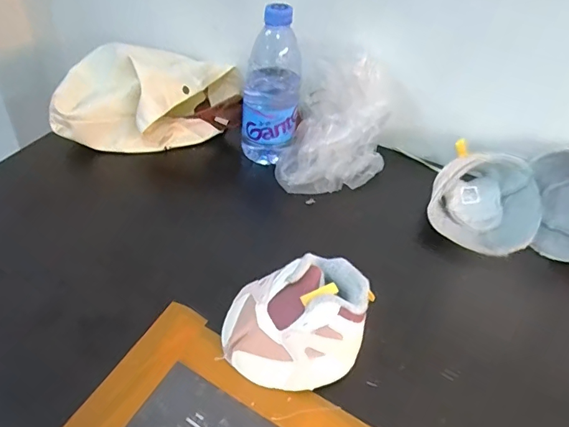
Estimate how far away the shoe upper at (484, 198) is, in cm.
51.2
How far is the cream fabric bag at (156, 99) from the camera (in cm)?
64.6
